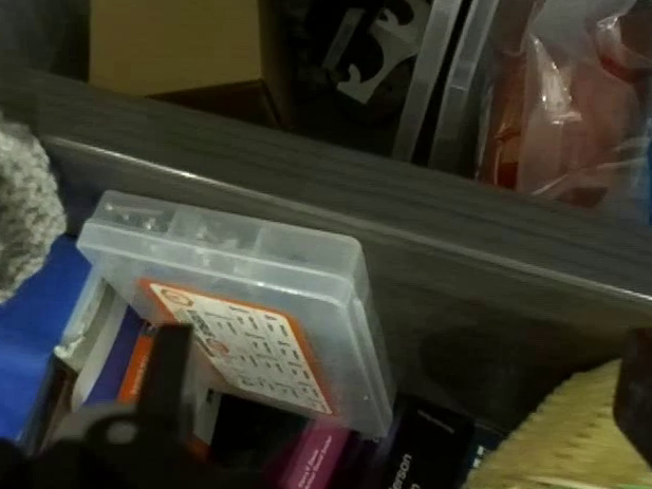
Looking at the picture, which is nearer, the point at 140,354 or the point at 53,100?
the point at 53,100

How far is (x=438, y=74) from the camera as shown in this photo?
38.6 cm

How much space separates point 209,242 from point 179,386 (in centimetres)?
13.0

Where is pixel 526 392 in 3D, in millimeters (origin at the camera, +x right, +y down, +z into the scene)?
(83, 62, 328)

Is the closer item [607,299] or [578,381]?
[607,299]

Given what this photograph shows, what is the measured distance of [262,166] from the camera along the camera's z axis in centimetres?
24.6

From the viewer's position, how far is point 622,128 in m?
0.384

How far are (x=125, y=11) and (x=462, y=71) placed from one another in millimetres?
194

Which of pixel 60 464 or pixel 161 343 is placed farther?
pixel 161 343

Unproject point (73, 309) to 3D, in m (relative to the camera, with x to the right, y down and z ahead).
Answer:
(-0.105, 0.027, 0.315)

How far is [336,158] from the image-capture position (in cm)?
24.7

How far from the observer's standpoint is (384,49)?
1.554ft

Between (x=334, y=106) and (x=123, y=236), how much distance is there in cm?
30.0

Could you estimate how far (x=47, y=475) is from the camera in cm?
10.7

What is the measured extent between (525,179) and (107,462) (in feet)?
1.070

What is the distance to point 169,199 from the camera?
0.861 ft

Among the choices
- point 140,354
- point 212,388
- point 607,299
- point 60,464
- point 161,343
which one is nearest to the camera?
point 60,464

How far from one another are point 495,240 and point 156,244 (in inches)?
4.29

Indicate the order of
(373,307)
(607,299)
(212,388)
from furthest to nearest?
1. (212,388)
2. (373,307)
3. (607,299)

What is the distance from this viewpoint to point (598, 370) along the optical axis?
266 mm

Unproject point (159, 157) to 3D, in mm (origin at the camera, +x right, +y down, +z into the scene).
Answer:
(-54, -28, 248)

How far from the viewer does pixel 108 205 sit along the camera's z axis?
10.57 inches
